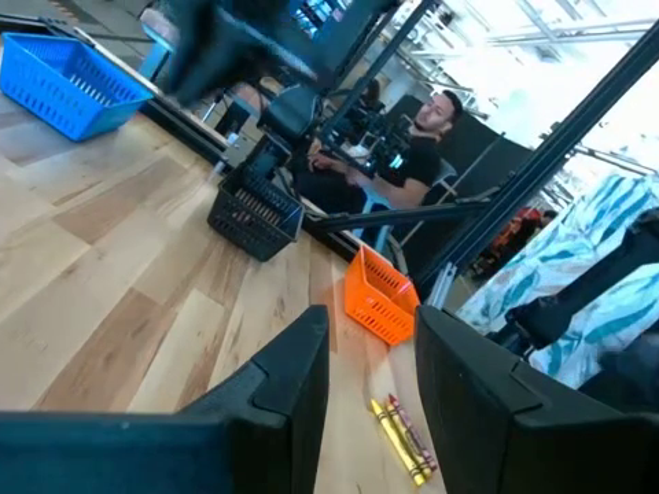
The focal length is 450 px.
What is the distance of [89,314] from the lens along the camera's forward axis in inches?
12.41

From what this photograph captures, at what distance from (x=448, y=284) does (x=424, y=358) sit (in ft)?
2.349

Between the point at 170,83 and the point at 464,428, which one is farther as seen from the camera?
the point at 170,83

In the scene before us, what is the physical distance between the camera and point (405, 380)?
56.9cm

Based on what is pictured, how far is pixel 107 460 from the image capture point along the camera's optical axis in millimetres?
34

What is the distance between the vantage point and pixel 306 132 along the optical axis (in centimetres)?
68.2

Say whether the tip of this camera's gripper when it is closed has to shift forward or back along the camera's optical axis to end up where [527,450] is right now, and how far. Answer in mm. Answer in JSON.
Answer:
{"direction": "back", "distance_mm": 54}

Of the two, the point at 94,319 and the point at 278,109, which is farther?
the point at 278,109

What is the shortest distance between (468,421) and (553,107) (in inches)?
170.70

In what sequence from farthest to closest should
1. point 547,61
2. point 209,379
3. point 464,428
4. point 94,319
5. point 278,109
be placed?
point 547,61 > point 278,109 > point 209,379 > point 94,319 > point 464,428

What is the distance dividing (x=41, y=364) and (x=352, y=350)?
34.5 cm

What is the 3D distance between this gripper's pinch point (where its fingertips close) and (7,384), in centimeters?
23.4

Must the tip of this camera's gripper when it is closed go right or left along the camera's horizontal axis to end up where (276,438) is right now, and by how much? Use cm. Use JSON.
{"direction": "left", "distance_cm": 1.8}

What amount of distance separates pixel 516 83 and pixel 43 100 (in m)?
4.218

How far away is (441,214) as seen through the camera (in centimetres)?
75.1

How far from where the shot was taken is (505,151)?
1998mm

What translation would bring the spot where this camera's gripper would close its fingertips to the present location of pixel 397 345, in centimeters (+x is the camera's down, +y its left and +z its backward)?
(12.1, -8.6, -52.7)

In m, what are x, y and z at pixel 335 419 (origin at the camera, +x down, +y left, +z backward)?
(0.160, -0.006, -0.409)

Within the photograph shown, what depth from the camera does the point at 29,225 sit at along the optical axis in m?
0.344

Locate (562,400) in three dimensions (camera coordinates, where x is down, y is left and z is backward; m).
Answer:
(0.021, -0.032, -0.061)

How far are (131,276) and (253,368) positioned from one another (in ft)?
1.128

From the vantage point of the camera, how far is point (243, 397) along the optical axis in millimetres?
61

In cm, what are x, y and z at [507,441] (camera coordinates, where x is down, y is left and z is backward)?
(2.7, -2.5, -6.0)

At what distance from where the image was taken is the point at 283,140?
0.705m

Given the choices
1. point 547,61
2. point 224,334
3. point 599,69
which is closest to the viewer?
point 224,334

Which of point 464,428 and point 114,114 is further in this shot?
point 114,114

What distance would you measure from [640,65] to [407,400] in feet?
1.964
